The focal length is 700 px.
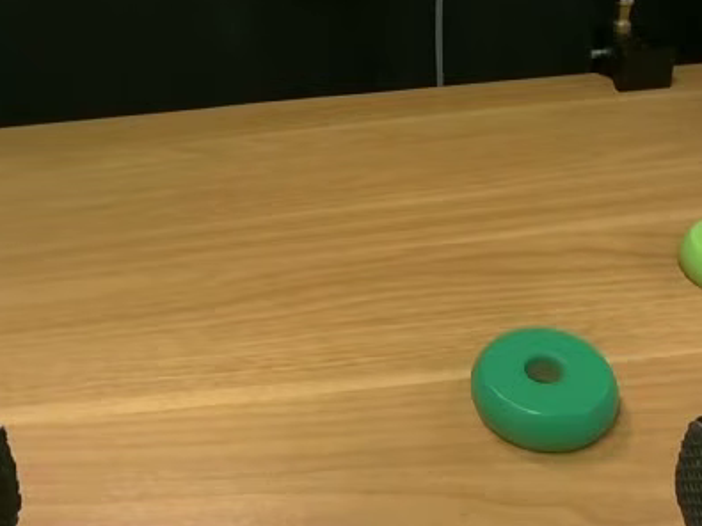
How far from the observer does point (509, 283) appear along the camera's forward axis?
1.208 ft

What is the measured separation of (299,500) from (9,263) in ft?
0.838

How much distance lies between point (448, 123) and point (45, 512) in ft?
1.286

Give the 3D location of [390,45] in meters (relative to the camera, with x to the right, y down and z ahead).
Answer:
(0.039, -0.216, 0.677)

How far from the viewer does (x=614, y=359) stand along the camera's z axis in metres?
0.317

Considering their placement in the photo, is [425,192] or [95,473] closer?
[95,473]

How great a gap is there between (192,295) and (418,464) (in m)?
0.163

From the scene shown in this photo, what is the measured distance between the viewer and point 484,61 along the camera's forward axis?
68.9 cm

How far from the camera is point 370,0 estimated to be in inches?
25.68

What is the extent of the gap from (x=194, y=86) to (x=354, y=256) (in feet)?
1.207

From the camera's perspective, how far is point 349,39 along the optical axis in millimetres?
672

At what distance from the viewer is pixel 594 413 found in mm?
269

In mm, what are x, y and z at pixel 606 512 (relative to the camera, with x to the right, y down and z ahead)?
(91, 88, 254)

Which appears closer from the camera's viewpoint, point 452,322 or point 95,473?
point 95,473

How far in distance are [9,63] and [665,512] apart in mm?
659

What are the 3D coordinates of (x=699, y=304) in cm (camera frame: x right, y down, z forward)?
(16.9, 2.0, 34.3)

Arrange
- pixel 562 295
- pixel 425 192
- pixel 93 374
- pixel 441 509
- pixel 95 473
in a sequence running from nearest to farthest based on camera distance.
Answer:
pixel 441 509 → pixel 95 473 → pixel 93 374 → pixel 562 295 → pixel 425 192

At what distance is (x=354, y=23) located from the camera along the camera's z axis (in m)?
0.663

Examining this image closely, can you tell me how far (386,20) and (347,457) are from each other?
0.495 m

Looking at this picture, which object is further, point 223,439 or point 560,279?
point 560,279

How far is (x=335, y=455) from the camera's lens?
0.927 ft

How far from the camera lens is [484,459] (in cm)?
27.6

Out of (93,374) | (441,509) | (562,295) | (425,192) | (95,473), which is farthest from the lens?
(425,192)
